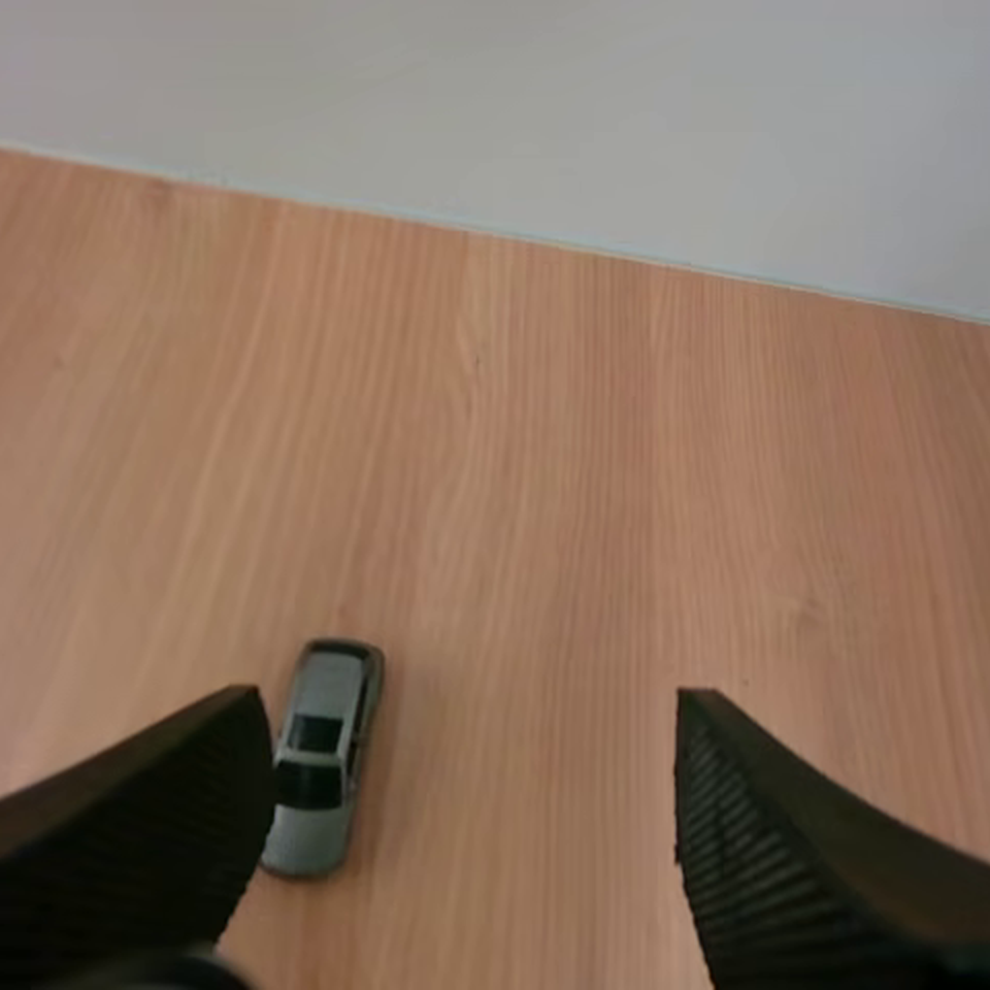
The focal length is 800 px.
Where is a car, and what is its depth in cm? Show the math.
Position in the image: (341, 671)
Edges: (296, 876), (345, 639)
Apparent span = √((345 - 296)² + (876 - 639)²) = 242 px
Physical span ≈ 6.6 cm
Depth = focal length · physical span / apparent span = 800 · 6.6 / 242 = 21.8 cm
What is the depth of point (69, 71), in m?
0.30
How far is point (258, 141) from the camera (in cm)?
32.6
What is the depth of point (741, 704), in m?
0.28
